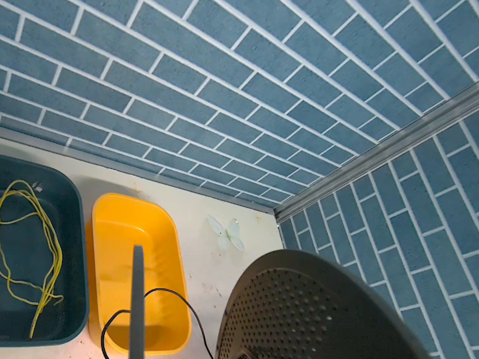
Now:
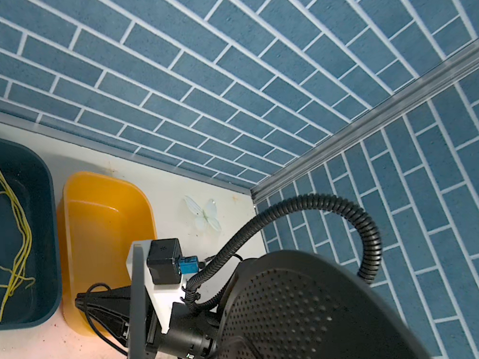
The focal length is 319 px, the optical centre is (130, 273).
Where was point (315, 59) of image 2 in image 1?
[341, 83]
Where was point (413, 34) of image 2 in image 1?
[442, 58]
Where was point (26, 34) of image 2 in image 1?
[61, 67]
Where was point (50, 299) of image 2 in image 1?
[77, 317]
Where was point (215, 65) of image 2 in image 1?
[240, 90]
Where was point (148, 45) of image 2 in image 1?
[175, 74]
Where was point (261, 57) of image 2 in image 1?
[286, 83]
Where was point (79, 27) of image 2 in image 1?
[110, 59]
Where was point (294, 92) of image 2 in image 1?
[319, 114]
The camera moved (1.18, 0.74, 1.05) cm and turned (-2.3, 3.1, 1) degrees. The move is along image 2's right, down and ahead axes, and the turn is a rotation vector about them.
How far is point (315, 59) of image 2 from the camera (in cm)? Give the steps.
In image 1: (341, 83)
Lens distortion: small, but non-square pixels can throw off triangulation
Depth ≈ 54.5 cm
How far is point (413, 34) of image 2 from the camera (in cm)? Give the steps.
In image 1: (442, 58)
Lens distortion: small, but non-square pixels can throw off triangulation
Depth ≈ 53.2 cm
